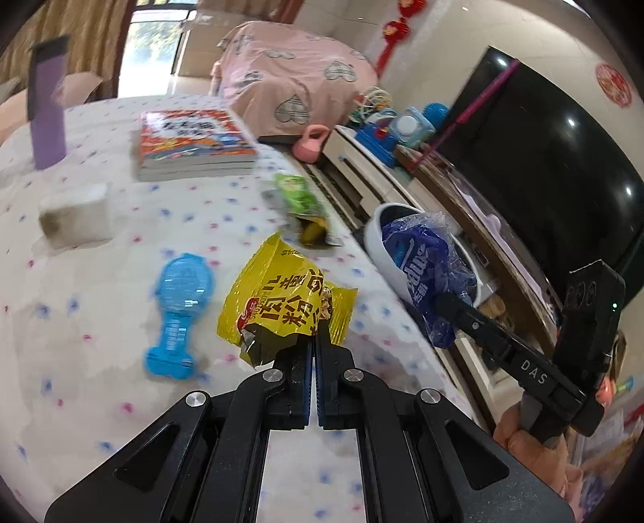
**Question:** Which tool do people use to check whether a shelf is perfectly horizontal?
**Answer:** A spirit level

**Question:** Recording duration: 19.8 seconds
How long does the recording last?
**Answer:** The recording lasts 19.8 seconds.

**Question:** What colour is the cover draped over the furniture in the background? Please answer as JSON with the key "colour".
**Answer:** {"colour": "pink"}

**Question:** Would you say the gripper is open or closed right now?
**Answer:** The gripper is closed, or very nearly so.

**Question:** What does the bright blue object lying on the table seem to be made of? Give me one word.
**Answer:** Plastic

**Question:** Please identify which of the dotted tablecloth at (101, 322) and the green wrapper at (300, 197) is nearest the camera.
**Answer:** dotted tablecloth

